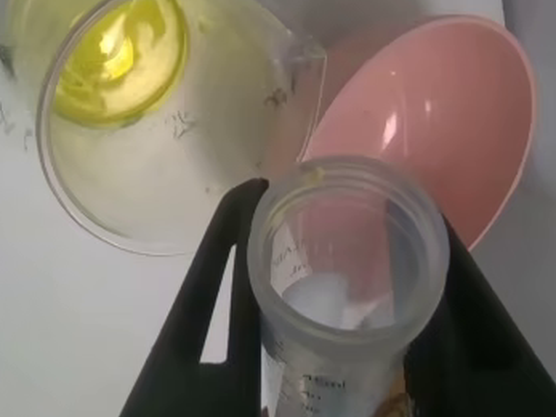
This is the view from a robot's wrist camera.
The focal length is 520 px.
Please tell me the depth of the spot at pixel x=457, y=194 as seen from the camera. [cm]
~30.6 cm.
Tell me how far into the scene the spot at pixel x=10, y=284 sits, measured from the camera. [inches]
~9.9 in.
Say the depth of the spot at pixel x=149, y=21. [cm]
~22.3 cm.
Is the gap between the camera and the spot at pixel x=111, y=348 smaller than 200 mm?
No.
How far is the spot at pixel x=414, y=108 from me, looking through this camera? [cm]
~29.8 cm.
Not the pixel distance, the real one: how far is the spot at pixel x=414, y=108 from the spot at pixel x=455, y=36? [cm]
~5.9 cm.
